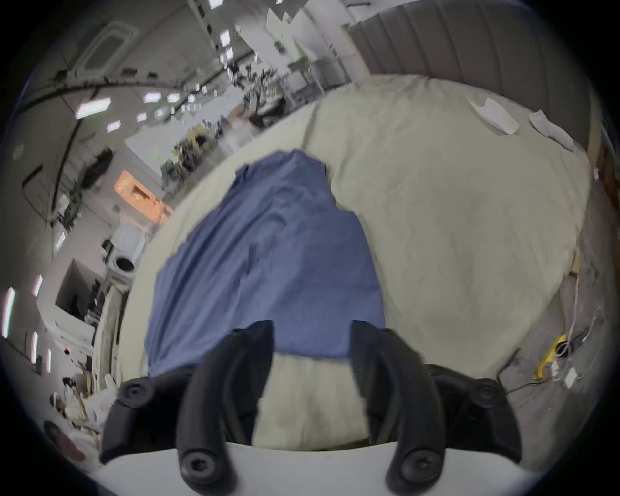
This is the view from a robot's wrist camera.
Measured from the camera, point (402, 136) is 11 inches away.
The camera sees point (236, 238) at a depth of 13 inches.
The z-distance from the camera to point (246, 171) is 19 inches.
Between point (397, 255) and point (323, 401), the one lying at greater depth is point (397, 255).
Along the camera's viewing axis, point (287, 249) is 10 inches out.
